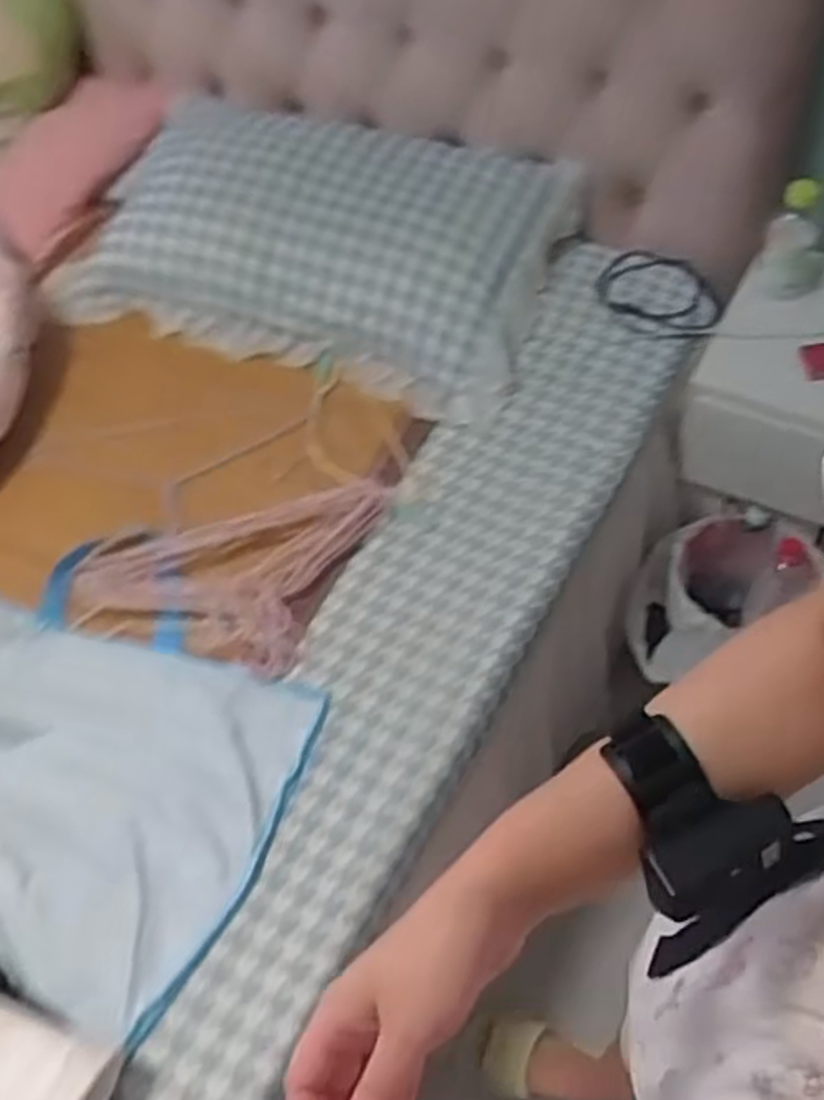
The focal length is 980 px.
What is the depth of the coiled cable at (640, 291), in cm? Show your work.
Opposite edges: (595, 281), (721, 313)
Real size ≈ 20.4 cm
Size in the image = √((721 - 595)² + (313 - 281)²) = 130 px
Distance = focal length × real size / size in the image = 980 × 20.4 / 130 = 153.8 cm
